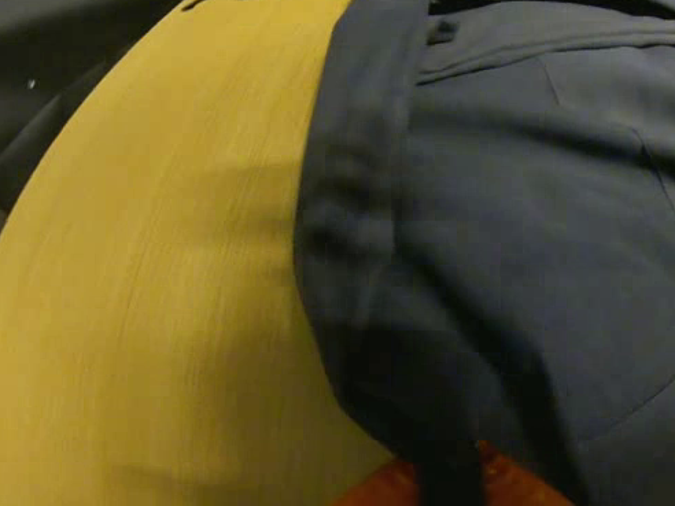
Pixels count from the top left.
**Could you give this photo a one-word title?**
Fabric

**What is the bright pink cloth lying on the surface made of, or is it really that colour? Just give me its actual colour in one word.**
Grey

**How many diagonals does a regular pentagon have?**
five diagonals

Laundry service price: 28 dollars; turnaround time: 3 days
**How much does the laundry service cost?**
28 dollars

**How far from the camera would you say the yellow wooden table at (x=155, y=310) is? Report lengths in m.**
0.209

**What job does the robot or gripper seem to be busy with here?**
handling or folding a garment

